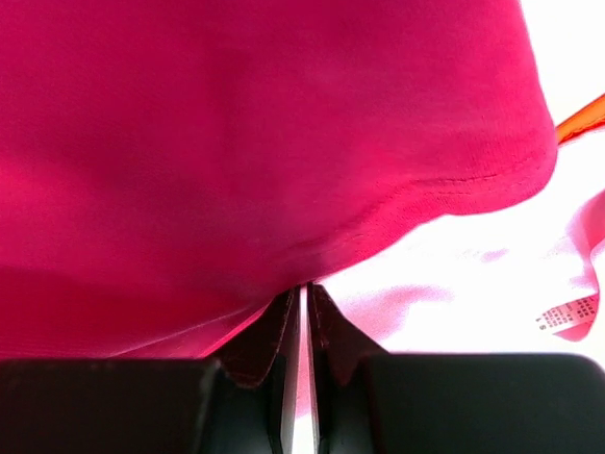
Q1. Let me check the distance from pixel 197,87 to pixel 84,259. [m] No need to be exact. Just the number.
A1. 0.06

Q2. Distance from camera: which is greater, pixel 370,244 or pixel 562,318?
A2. pixel 562,318

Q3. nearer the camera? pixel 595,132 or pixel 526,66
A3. pixel 526,66

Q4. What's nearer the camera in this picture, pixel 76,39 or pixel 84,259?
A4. pixel 76,39

